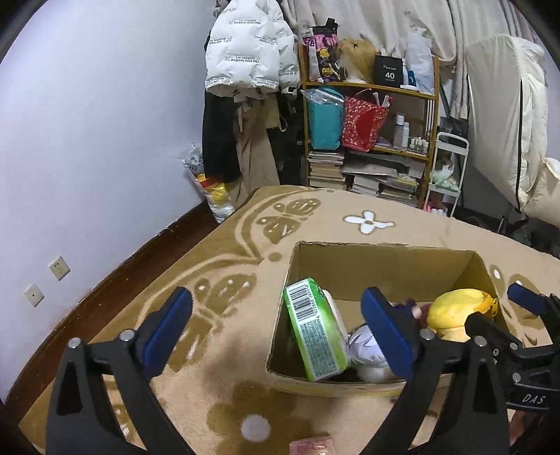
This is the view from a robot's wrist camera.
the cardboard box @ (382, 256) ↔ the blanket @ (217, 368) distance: 237 mm
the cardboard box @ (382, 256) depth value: 221 mm
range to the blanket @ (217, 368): 218 mm
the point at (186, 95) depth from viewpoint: 951 mm
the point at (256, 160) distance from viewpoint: 1118 mm
